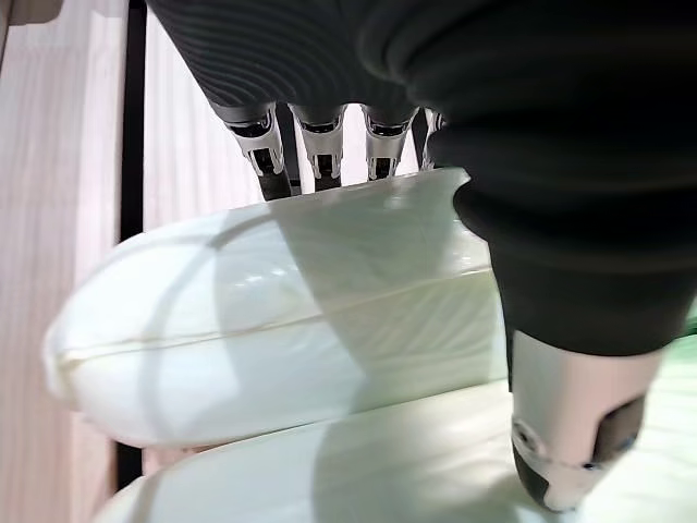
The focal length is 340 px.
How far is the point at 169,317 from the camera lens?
0.369 ft

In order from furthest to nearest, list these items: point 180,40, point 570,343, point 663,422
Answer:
point 663,422 → point 180,40 → point 570,343

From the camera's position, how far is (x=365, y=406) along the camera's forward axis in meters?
0.116

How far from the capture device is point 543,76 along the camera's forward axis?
0.040 meters

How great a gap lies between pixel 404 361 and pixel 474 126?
0.274 ft

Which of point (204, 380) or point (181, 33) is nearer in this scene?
point (181, 33)

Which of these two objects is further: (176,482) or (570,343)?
(176,482)

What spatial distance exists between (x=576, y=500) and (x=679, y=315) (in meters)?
0.052

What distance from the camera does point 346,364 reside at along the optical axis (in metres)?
0.117

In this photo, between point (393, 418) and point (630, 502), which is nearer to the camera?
point (630, 502)

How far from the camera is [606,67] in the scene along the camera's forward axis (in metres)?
0.037

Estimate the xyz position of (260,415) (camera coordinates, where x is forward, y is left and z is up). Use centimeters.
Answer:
(11.5, 3.2, -4.5)

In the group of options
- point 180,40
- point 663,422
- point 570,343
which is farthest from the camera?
point 663,422

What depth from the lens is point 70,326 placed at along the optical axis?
0.348 feet

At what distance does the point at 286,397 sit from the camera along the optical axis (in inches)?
4.54

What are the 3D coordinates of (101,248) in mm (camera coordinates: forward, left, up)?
(153, 113, 15)

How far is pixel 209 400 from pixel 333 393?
40 mm

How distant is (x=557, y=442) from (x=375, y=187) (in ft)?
0.308

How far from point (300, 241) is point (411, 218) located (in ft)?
0.129

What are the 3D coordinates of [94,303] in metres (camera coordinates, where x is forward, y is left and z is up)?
(0.107, 0.081, -0.007)

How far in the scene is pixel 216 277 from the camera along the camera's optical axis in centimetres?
11.2

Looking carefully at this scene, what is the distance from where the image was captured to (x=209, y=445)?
11.1cm

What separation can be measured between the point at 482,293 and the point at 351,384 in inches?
2.11
